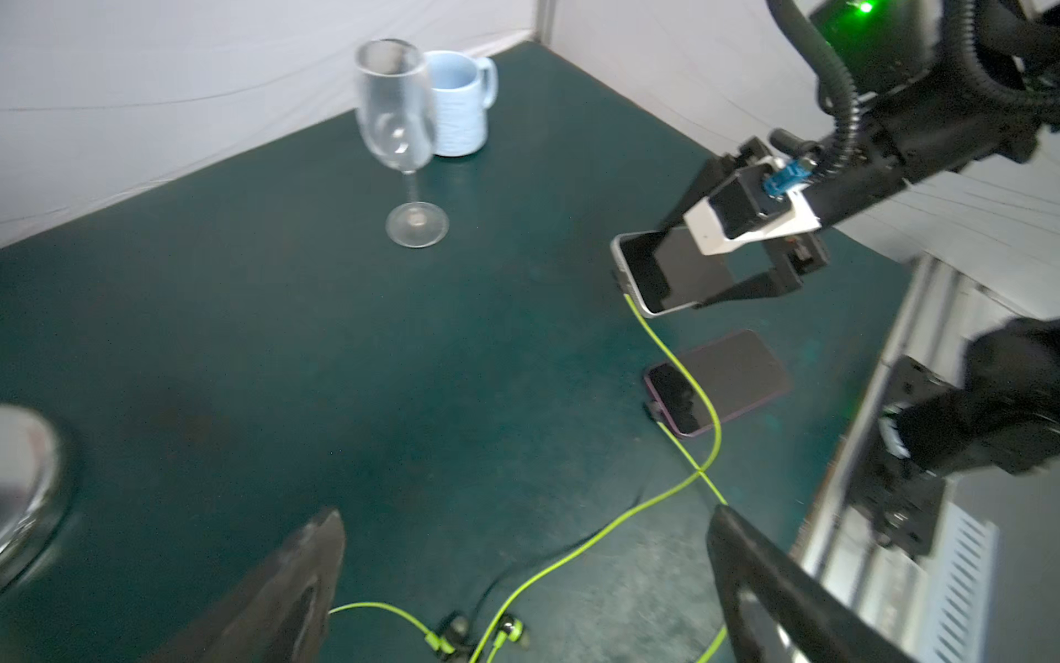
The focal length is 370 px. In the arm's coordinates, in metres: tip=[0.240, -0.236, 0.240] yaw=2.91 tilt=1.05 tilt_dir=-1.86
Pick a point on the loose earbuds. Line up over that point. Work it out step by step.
Loose earbuds: at (505, 629)
Where the gripper would land: (492, 561)
Gap right in the picture ≈ 0.011 m
Gap up in the picture ≈ -0.038 m
Picture right, in the arm's axes = (cos(yaw), sin(yaw)) = (cos(2.91), sin(2.91)) = (-0.973, 0.230)
Picture up, in the arm's axes = (-sin(yaw), cos(yaw)) = (-0.230, -0.973)
Move = gap right × picture right + gap up × picture up = 0.011 × (-0.973, 0.230) + (-0.038) × (-0.230, -0.973) = (-0.002, 0.040) m
Target = tip + move = (0.240, -0.236) + (-0.002, 0.040) = (0.238, -0.196) m
Length of the move = √((-0.002)² + 0.040²) = 0.040 m
Lined up before the move (within 0.02 m)? 0.040 ≥ 0.02, so no
